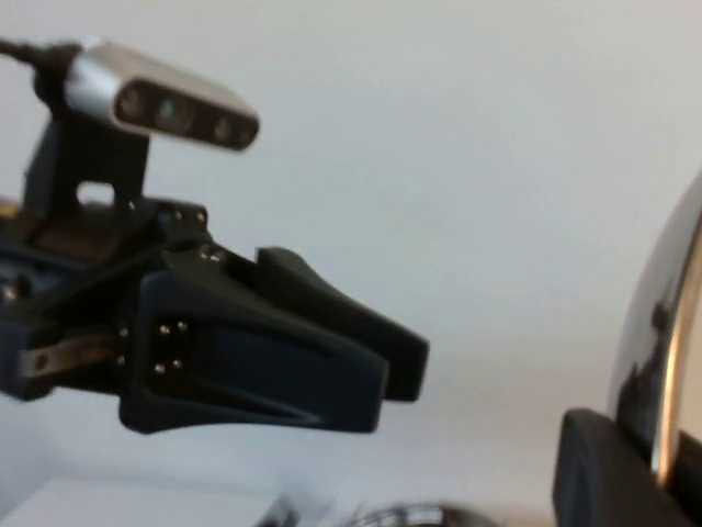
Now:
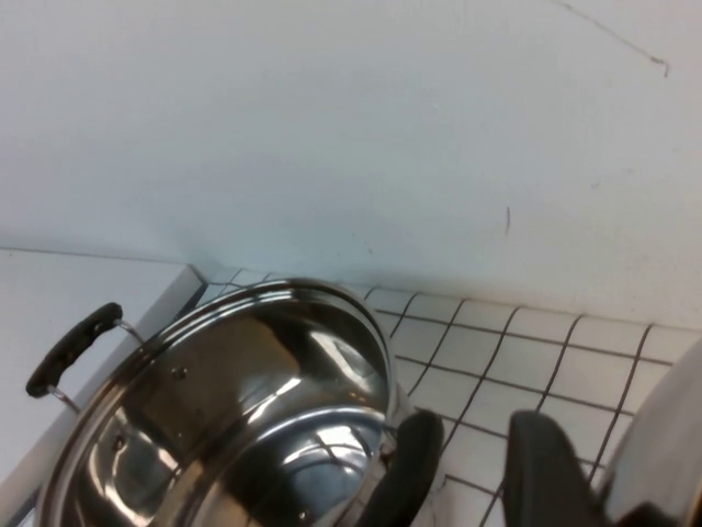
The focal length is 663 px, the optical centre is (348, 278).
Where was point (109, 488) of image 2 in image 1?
out of view
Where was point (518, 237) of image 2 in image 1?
hidden
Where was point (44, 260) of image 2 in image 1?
[129, 490]
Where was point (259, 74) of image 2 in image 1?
hidden
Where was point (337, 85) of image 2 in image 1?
[452, 352]
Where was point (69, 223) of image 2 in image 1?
[167, 455]
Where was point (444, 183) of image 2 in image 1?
[534, 428]
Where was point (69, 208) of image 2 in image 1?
[174, 441]
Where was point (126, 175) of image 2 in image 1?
hidden
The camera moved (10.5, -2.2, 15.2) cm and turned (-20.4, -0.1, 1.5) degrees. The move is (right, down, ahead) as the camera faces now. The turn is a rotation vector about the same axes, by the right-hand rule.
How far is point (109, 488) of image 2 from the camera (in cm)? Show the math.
In image 1: out of view, so can't triangulate
Depth by eye ≈ 43.9 cm
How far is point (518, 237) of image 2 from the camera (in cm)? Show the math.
In image 1: hidden, so can't triangulate
Depth by eye ≈ 48.2 cm
